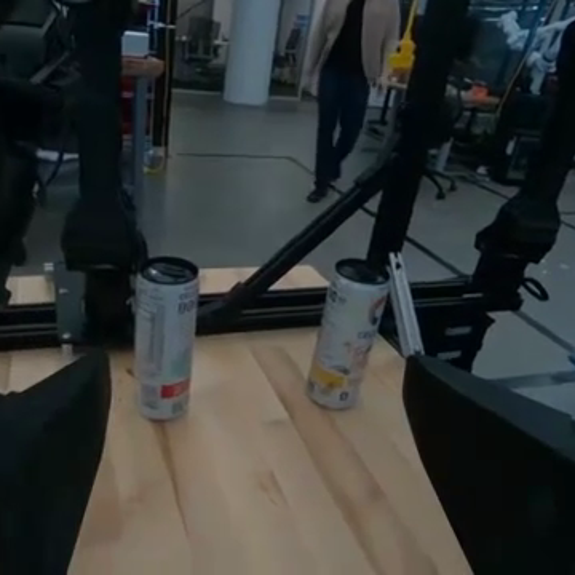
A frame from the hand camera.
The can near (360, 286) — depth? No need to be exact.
0.49 m

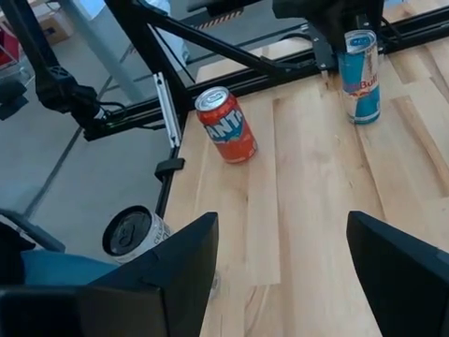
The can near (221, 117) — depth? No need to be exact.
0.45 m

